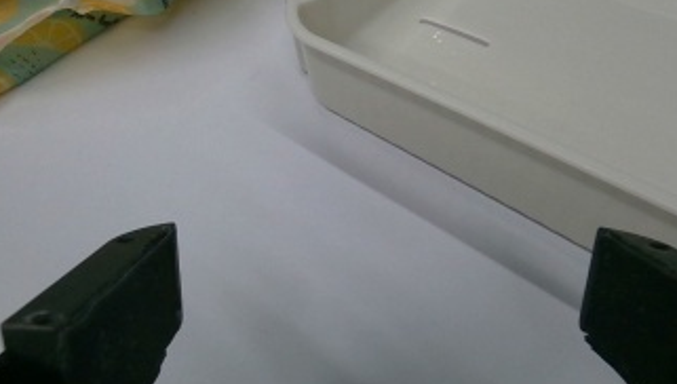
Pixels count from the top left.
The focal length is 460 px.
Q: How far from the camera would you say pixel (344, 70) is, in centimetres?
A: 15.7 centimetres
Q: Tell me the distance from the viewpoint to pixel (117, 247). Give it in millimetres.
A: 80 millimetres
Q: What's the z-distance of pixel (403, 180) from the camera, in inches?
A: 6.6 inches
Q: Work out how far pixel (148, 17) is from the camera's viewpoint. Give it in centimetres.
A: 23.9 centimetres
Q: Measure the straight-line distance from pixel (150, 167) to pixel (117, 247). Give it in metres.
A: 0.112 metres
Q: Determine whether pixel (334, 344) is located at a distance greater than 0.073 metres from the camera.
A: yes
